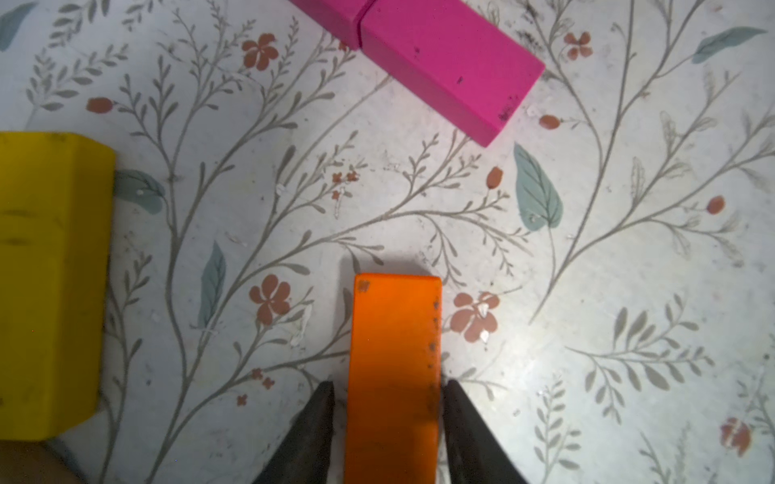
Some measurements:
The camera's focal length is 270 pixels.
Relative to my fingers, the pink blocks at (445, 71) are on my right.
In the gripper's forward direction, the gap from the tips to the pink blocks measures 4.2 cm.
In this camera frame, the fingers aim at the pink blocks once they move up.
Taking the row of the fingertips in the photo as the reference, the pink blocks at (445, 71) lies above it.
